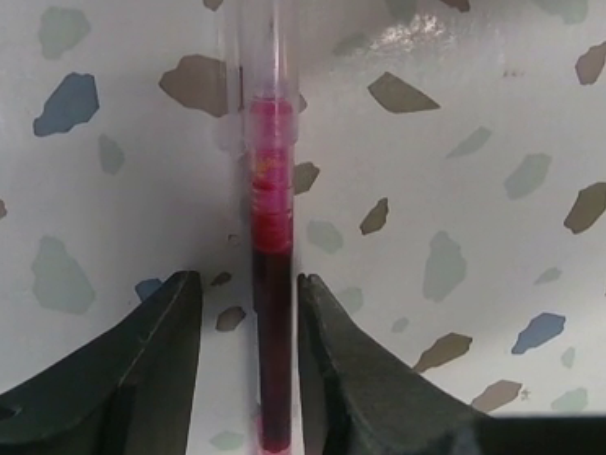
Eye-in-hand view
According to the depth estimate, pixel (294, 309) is 16.1 cm from the camera.
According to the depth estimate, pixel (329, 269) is 16.2 cm from the camera.
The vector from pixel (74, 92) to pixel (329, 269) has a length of 7.5 cm.
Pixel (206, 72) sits 12.8 cm from the camera.
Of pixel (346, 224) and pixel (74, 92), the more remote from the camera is pixel (346, 224).
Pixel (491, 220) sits 16.9 cm from the camera.
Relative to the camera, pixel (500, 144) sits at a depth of 15.8 cm.
